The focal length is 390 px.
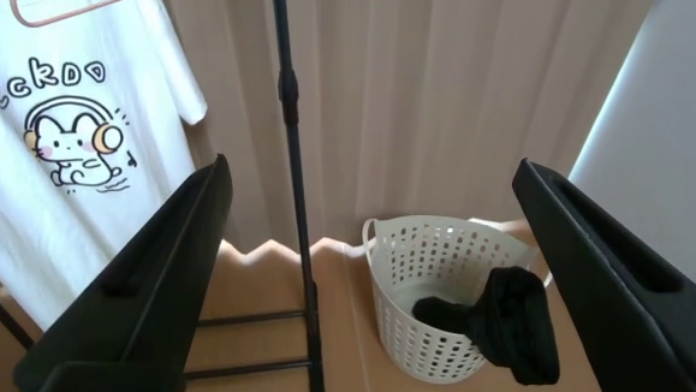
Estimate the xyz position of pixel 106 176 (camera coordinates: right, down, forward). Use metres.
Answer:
(-0.455, -0.037, 0.724)

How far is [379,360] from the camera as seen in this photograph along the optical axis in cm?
114.5

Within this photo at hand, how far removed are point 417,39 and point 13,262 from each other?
0.96 metres

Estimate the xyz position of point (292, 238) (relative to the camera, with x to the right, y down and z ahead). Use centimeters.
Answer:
(-19.8, 15.5, 141.4)

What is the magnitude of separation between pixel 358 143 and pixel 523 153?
57.4 cm

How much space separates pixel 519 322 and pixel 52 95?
0.98 meters

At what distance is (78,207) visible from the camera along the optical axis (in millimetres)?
731

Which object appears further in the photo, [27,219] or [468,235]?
[468,235]

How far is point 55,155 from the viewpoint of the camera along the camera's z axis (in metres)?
0.66

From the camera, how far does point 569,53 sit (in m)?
1.09

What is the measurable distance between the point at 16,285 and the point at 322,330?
798 mm

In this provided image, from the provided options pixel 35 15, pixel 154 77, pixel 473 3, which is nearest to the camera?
pixel 35 15

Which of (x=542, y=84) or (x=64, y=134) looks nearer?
(x=64, y=134)

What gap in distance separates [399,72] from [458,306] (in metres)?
0.74

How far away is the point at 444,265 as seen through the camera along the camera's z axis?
4.070 feet

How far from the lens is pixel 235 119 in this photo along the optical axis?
1111mm

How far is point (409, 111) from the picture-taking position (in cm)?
112.6

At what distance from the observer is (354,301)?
129.9 centimetres

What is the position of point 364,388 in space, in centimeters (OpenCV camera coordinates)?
(4.8, 53.7, 108.1)

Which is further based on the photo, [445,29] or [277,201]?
[277,201]

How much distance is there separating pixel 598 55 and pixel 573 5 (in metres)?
0.20

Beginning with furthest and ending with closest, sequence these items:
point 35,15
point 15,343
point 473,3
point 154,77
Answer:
1. point 15,343
2. point 473,3
3. point 154,77
4. point 35,15

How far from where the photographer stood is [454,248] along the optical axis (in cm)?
118.6
